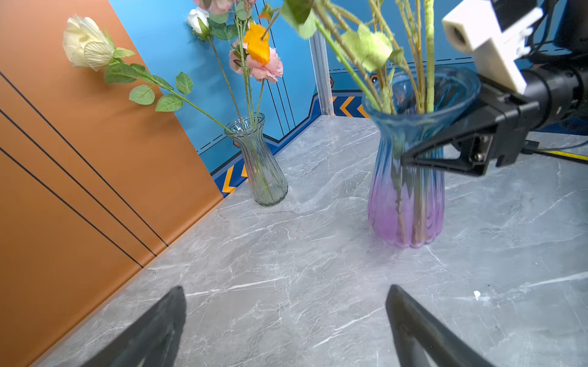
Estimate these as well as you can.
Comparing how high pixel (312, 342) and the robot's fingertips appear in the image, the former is lower.
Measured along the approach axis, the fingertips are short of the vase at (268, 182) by 16.4 in.
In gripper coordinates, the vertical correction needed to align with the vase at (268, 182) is 6.3 in down.
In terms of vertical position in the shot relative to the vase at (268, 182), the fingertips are further down.
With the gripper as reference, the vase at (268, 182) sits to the left.
